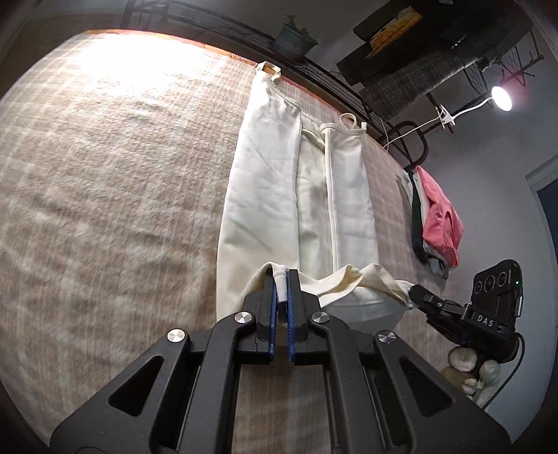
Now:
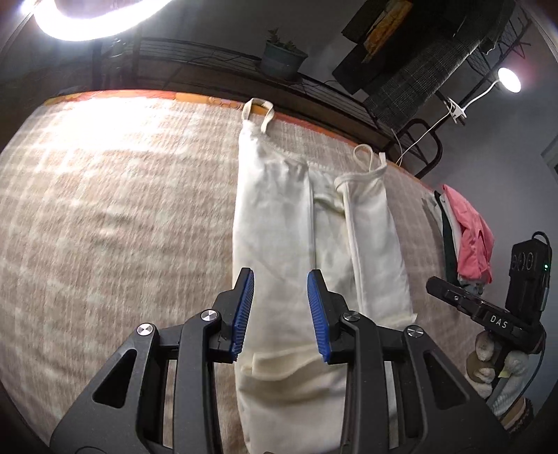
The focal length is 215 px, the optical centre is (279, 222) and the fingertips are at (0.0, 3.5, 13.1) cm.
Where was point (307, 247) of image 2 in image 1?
[292, 155]
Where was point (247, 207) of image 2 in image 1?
[253, 117]
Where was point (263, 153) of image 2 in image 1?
[269, 92]
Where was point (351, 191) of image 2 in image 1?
[331, 136]
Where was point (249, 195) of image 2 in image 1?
[255, 111]
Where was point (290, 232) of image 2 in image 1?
[281, 142]
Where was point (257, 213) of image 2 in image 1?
[259, 123]
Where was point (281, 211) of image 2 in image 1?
[277, 127]
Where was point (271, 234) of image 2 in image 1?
[267, 139]
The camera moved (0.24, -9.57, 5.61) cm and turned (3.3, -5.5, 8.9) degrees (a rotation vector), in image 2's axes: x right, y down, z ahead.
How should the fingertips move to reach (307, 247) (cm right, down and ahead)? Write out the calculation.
Match in image 1: (292, 155)
Lens distortion: small
Corrected for the turn = (292, 155) rotated by (-3.3, 5.5, -8.9) degrees = (303, 165)
Parallax in y = 165 - 247 = -82 px
Pixels from centre = 165 - 222 = -57 px
Depth = (focal length × move down - pixels from centre × move ahead) / parallax = (215 × (-9.57) - (-57) × 5.61) / (-82) = (-2057.55 - (-319.77)) / (-82) = -1737.78 / (-82) = 21.2 cm
Right of the camera = (x - centre x) × depth / focal length = (307 - 279) × 21.2 / 215 = 2.8 cm
Down from the camera = (y - centre y) × depth / focal length = (247 - 222) × 21.2 / 215 = 2.5 cm
From the fingertips = (right, down, depth) - fingertips = (2.8, 2.5, 21.2) - (0.0, 3.5, 13.1) = (2.8, -1.0, 8.1) cm
Would closing now pinch that exact spot? no
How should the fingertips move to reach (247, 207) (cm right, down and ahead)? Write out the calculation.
Match in image 1: (253, 117)
Lens distortion: too large to triangulate
Depth by eye ≈ 19.9 cm
Right of the camera = (x - centre x) × depth / focal length = (247 - 279) × 19.9 / 215 = -3.0 cm
Down from the camera = (y - centre y) × depth / focal length = (207 - 222) × 19.9 / 215 = -1.4 cm
From the fingertips = (right, down, depth) - fingertips = (-3.0, -1.4, 19.9) - (0.0, 3.5, 13.1) = (-3.0, -4.9, 6.8) cm
Would closing now pinch that exact spot? no
